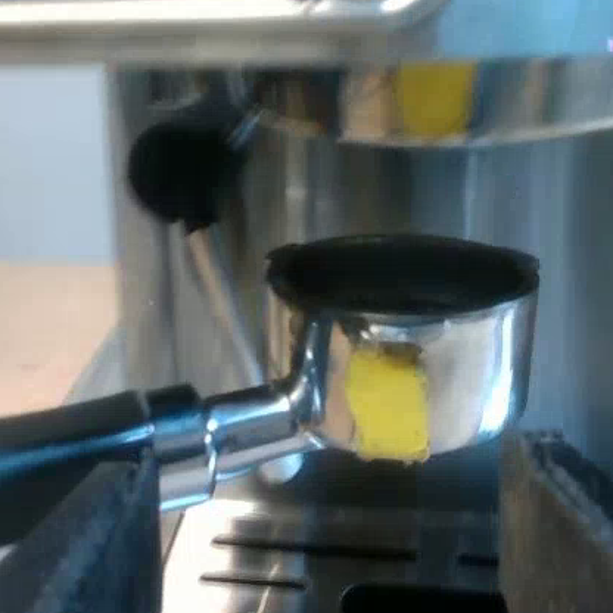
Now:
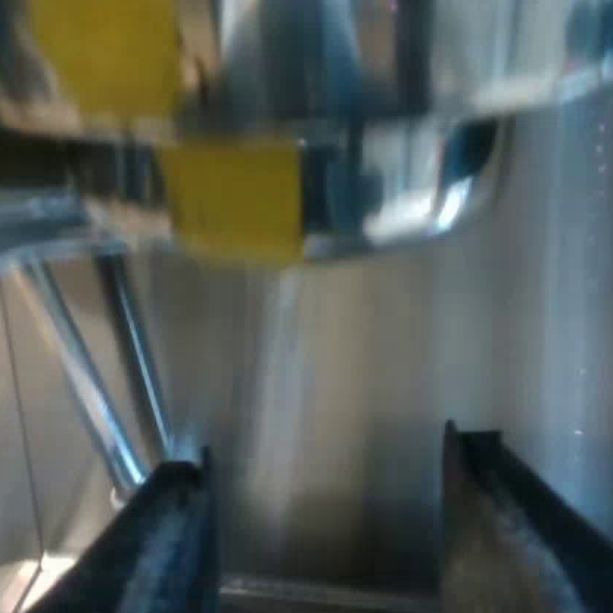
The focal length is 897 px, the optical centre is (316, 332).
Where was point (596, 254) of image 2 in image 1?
[600, 247]
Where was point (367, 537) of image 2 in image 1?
[430, 471]
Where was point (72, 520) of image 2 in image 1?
hidden
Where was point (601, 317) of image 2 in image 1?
[605, 293]
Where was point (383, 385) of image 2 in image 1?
hidden
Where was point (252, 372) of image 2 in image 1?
hidden
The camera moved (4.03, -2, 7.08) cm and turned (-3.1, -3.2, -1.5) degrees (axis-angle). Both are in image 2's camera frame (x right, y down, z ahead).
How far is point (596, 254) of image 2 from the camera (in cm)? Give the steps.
In image 1: (600, 247)
Lens distortion: small
With the camera's turn undone = (600, 247) rotated by (3.1, 3.2, 1.5) degrees = (661, 204)
Shift in x = 661 - 596 = 65 px
Pixels from centre = 661 - 316 = 345 px
Depth = (focal length · move right - pixels from centre · move ahead) / shift = (897 · 4.03 - 345 · 7.08) / 65 = (3614.91 - 2442.6) / 65 = 1172.31 / 65 = 18.0 cm
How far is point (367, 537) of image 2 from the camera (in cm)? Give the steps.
In image 1: (430, 471)
Lens distortion: small
With the camera's turn undone = (430, 471) rotated by (3.1, 3.2, 1.5) degrees = (477, 426)
Shift in y = 426 - 537 = -111 px
Pixels from centre = 426 - 332 = 94 px
Depth = (focal length · move down - pixels from centre · move ahead) / shift = (897 · (-2) - 94 · 7.08) / (-111) = (-1794 - 665.52) / (-111) = -2459.52 / (-111) = 22.2 cm
